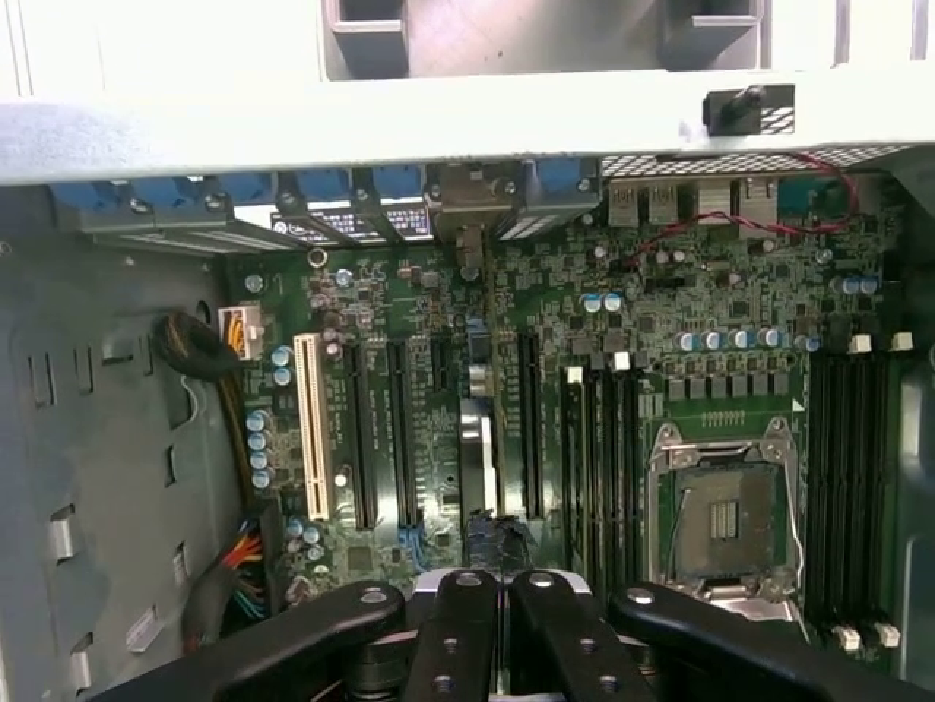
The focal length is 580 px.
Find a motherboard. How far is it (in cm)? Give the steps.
Pixel: (653, 395)
Edges: (245, 393), (892, 419)
Apparent size = √((892 - 245)² + (419 - 393)²) = 648 px
Physical size ≈ 31.7 cm
Distance = focal length × physical size / apparent size = 580 × 31.7 / 648 = 28.4 cm
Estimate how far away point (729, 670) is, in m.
0.087
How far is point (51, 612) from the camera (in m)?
0.150
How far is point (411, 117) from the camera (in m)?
0.117
